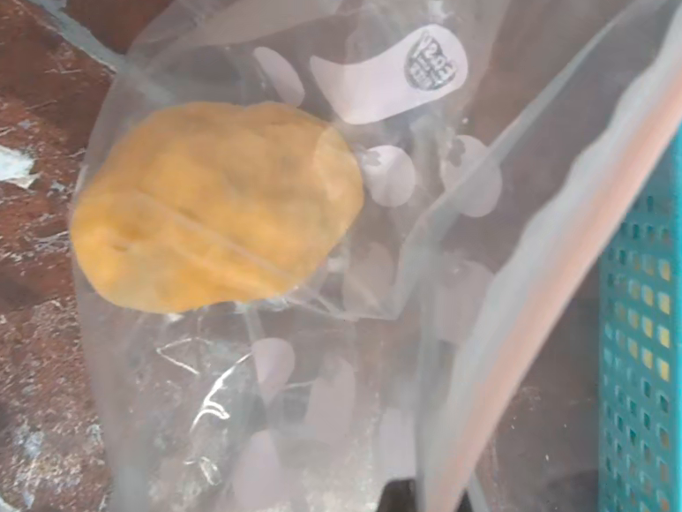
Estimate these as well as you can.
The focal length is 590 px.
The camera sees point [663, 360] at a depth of 17.9 cm.
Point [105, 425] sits 25.1 cm from the camera.
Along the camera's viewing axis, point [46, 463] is 25.0 cm out.
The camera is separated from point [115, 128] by 23.9 cm.
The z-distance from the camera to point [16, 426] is 24.8 cm.
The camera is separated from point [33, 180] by 23.9 cm.
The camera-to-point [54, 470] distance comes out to 25.1 cm.
